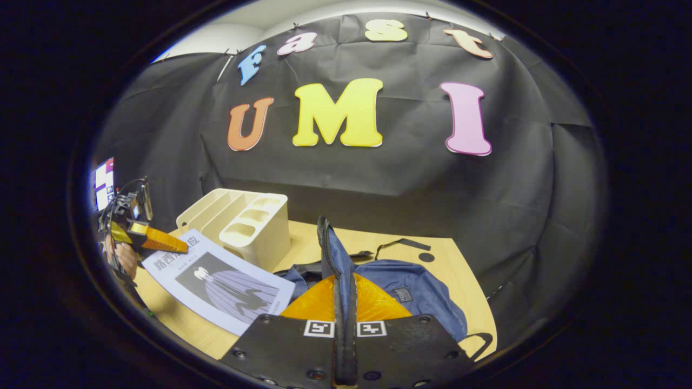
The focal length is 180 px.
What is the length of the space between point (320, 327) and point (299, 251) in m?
0.507

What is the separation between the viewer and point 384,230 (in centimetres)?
66.9

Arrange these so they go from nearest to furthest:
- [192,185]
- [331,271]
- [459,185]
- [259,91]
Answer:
[331,271]
[459,185]
[259,91]
[192,185]

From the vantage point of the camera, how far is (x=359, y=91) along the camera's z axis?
500 millimetres

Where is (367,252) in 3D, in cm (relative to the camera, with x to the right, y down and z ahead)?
(7.6, 14.1, 52.6)

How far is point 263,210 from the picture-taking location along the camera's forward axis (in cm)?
45.9

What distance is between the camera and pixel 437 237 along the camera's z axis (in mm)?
632

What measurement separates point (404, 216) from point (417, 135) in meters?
0.322

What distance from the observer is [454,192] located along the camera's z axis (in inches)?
20.21

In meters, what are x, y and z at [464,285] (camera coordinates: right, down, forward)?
(0.341, 0.236, 0.370)

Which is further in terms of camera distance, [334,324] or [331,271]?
[331,271]

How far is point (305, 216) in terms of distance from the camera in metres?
0.743

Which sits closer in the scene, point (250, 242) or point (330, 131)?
point (250, 242)

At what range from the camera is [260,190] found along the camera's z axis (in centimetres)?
76.5

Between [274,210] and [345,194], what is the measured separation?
27.5cm

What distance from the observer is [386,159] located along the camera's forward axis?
0.549 metres

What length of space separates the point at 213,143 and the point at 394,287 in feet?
3.976

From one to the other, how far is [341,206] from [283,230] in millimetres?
253

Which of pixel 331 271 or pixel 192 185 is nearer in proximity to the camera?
pixel 331 271

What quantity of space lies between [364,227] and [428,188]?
11.55 inches

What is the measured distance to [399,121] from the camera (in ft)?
1.618

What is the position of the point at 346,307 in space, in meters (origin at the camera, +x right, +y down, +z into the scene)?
(0.003, 0.064, 0.091)

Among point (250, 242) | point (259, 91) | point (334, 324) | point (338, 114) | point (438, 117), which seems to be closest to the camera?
point (334, 324)
